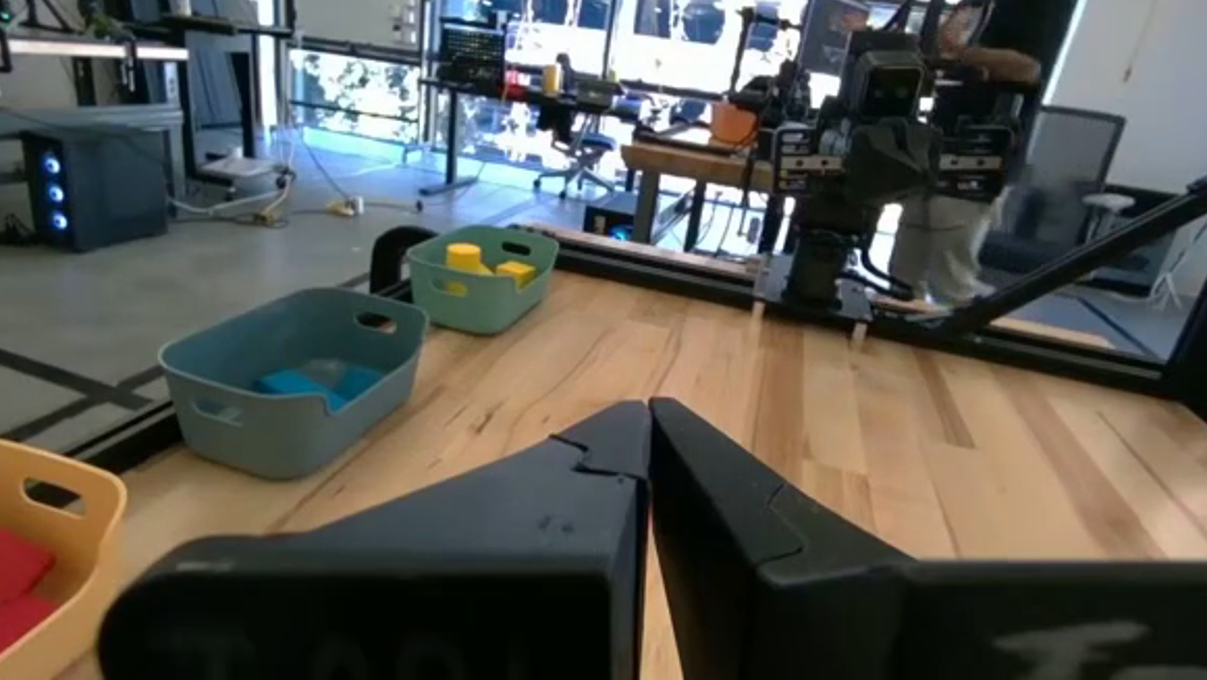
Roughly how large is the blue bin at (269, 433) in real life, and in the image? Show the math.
Real size ≈ 15.7 cm
Opposite edges: (183, 431), (424, 334)
Apparent size = √((424 - 183)² + (431 - 334)²) = 260 px
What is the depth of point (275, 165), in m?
4.173
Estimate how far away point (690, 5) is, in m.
4.148
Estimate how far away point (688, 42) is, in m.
4.219
